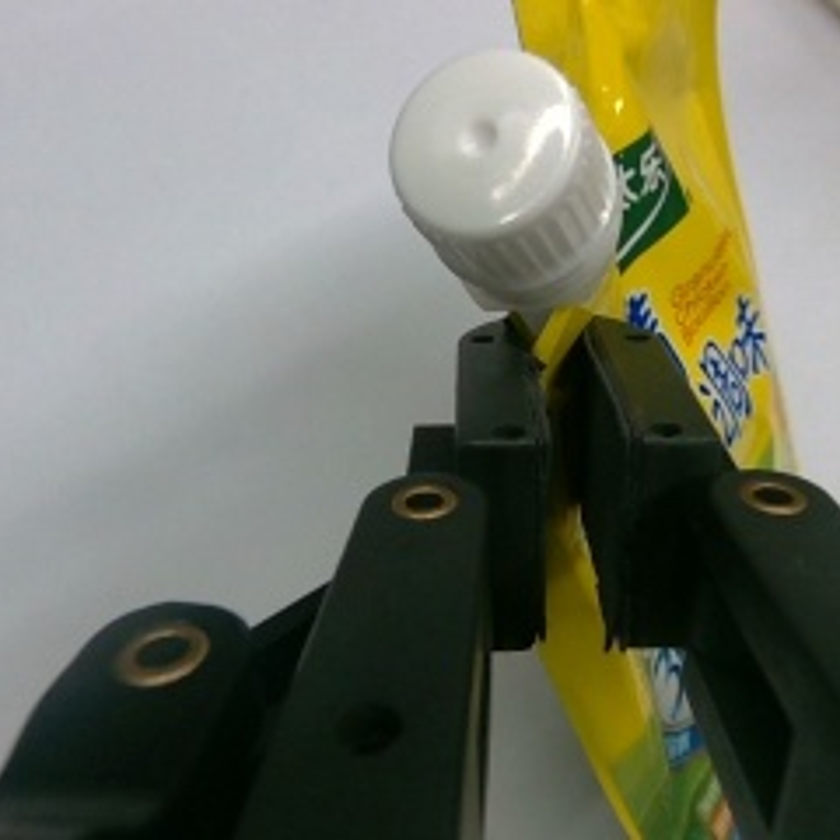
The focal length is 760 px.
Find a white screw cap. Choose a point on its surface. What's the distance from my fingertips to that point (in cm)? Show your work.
Where the fingertips would meet: at (537, 387), depth ≈ 10.8 cm
White screw cap: at (505, 173), depth ≈ 9.0 cm
Forward = object depth - fingertip depth = 9.0 - 10.8 = -1.8 cm
Right of the fingertips ≈ -0.5 cm
Down from the fingertips ≈ -2.5 cm
Distance = √(forward² + right² + down²) = √((-1.8)² + (-0.5)² + (-2.5)²) = 3.1 cm
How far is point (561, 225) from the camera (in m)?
0.09
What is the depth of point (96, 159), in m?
0.27
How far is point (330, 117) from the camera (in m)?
0.30
